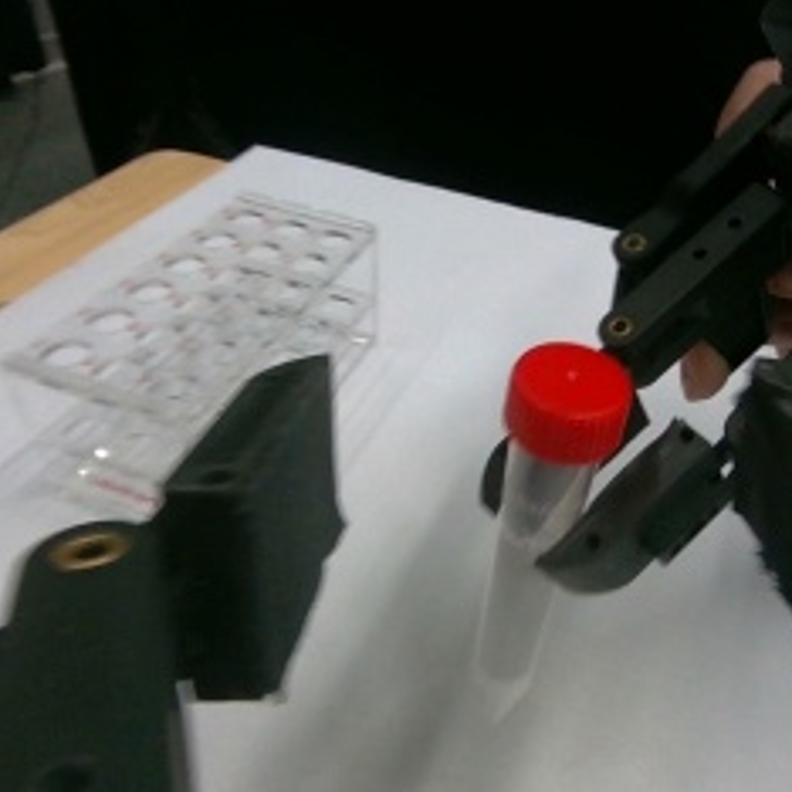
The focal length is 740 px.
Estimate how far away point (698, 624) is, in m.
0.286
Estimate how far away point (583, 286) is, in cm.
46.4
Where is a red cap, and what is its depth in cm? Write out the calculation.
Location: (573, 390)
Edges: (508, 389), (626, 418)
Span in pixels = √((626 − 508)² + (418 − 389)²) = 122 px
Real span ≈ 2.2 cm
Distance from the camera = focal length × real span / span in pixels = 740 × 2.2 / 122 = 13.3 cm
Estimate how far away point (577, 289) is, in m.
0.460
